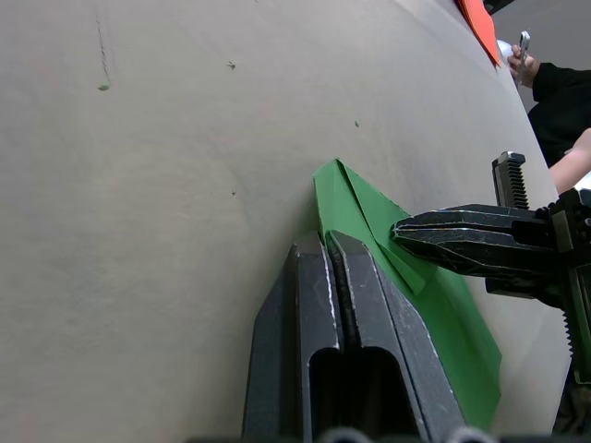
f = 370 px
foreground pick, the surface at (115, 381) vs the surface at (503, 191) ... the surface at (115, 381)
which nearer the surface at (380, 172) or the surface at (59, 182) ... the surface at (59, 182)
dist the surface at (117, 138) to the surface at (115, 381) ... 2.2 in
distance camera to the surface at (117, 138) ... 3.6 in
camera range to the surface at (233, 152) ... 4.6 in
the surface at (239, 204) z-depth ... 4.4 in
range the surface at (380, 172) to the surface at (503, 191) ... 3.7 in
